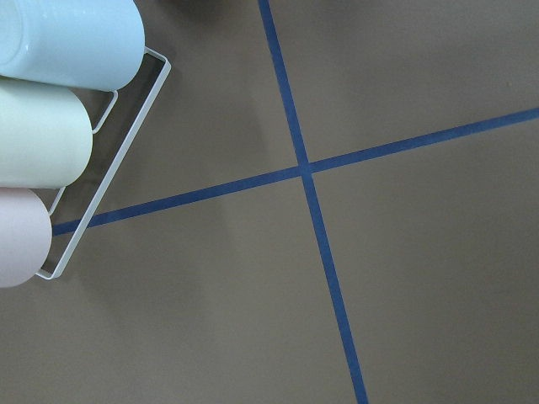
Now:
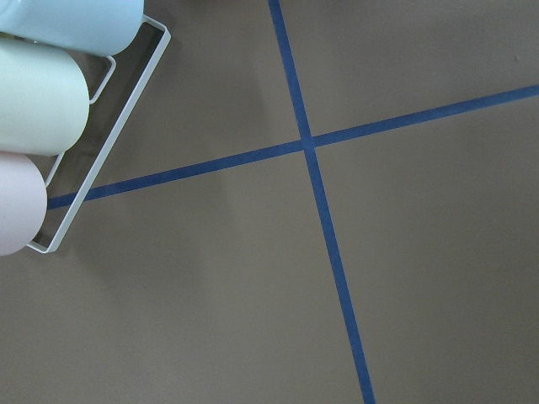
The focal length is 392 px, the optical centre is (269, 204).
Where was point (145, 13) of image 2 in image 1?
[146, 45]
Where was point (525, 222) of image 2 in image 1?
[519, 245]
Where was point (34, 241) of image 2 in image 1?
[41, 268]
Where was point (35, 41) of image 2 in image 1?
[41, 83]
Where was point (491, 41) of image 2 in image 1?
[482, 68]
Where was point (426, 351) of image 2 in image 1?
[424, 373]
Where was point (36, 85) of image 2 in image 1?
[41, 125]
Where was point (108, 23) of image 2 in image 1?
[110, 64]
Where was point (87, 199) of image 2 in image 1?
[90, 226]
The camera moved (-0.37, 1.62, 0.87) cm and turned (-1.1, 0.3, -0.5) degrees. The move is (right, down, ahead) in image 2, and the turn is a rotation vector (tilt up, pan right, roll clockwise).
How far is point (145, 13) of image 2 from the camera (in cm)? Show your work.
Match in image 1: (146, 45)
Lens distortion: small
Without the rotation = (146, 45) rotated by (1.1, -0.3, 0.5) degrees = (144, 35)
Disparity in y = 35 − 13 = 22 px
Pixels from centre = 35 − 204 = -169 px
Depth = (focal length × move down − pixels from centre × move ahead) / disparity = (392 × 1.62 − (-169) × 0.87) / 22 = (635.04 − (-147.03)) / 22 = 782.07 / 22 = 35.5 cm
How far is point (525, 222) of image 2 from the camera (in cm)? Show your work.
Match in image 1: (519, 245)
Lens distortion: small
Without the rotation = (519, 245) rotated by (1.1, -0.3, 0.5) degrees = (515, 239)
Disparity in y = 239 − 222 = 17 px
Pixels from centre = 239 − 204 = 35 px
Depth = (focal length × move down − pixels from centre × move ahead) / disparity = (392 × 1.62 − 35 × 0.87) / 17 = (635.04 − 30.45) / 17 = 604.59 / 17 = 35.6 cm
